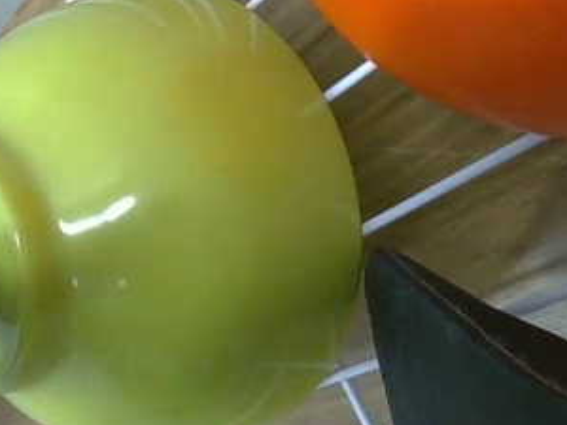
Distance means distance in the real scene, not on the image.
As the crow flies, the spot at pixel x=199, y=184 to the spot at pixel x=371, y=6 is 4 cm.
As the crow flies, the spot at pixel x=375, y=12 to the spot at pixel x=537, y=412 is 5 cm.
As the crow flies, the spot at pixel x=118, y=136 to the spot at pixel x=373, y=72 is 9 cm.
